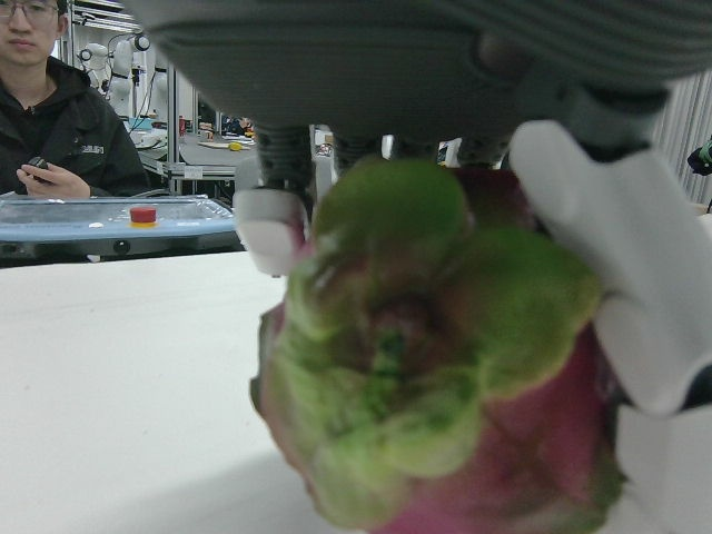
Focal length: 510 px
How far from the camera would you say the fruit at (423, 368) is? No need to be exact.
8 centimetres
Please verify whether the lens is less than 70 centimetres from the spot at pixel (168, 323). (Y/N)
Y
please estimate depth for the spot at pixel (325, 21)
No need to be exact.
7 centimetres
